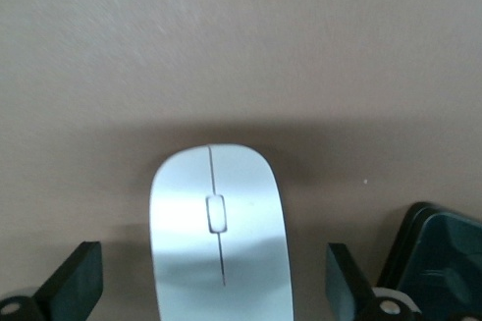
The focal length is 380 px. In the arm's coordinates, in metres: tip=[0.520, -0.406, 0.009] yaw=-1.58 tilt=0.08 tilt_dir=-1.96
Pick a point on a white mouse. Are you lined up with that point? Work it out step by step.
White mouse: pixel (219, 251)
Going straight down, the gripper lands at: (214, 252)
Error right in the picture ≈ 0.001 m
Error up in the picture ≈ 0.001 m
Picture right, in the arm's axes = (cos(yaw), sin(yaw)) = (cos(-1.58), sin(-1.58)) = (-0.009, -1.000)
Picture up, in the arm's axes = (-sin(yaw), cos(yaw)) = (1.000, -0.009)
Move = error right * picture right + error up * picture up = 0.001 * (-0.009, -1.000) + 0.001 * (1.000, -0.009) = (0.001, -0.001) m
New position = tip + move = (0.520, -0.406) + (0.001, -0.001) = (0.521, -0.407) m
Distance to move = sqrt(0.001^2 + (-0.001)^2) = 0.001 m
Lined up (within 0.02 m)? 0.001 < 0.02, so yes
